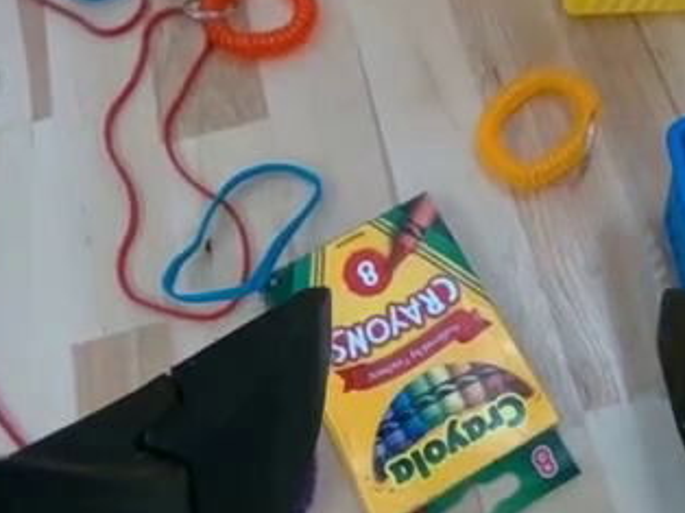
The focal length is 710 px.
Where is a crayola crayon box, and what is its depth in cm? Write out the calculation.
Position in the image: (439, 409)
Opposite edges: (330, 431), (506, 334)
Size in pixels = √((506 - 330)² + (431 - 334)²) = 201 px
Real size ≈ 6.9 cm
Distance from the camera = focal length × real size / size in pixels = 710 × 6.9 / 201 = 24.4 cm
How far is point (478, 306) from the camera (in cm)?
25.7
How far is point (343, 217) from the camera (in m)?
0.28
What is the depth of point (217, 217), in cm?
28.4
